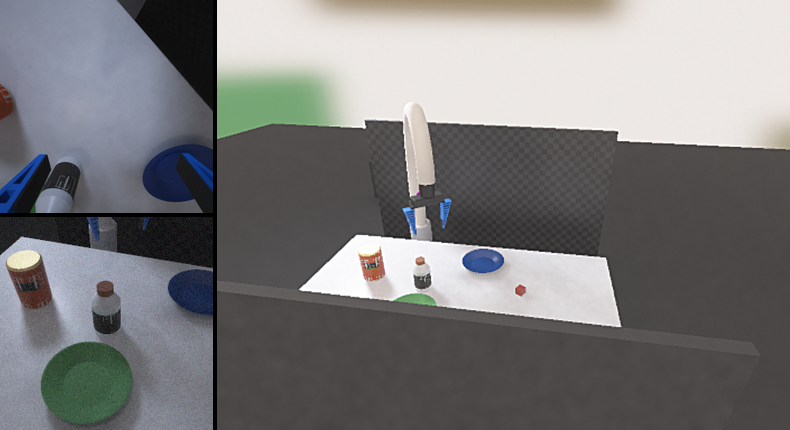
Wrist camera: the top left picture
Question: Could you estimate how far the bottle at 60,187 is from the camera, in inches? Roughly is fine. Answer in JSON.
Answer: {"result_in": 7}

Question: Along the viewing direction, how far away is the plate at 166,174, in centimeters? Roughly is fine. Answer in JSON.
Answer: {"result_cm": 25}

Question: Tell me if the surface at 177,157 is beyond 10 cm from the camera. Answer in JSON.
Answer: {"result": true}

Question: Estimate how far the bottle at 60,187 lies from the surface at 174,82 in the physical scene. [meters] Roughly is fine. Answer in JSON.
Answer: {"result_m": 0.25}

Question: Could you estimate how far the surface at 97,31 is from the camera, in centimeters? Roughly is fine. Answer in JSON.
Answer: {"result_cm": 17}

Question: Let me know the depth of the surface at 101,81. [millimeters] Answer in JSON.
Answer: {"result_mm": 190}

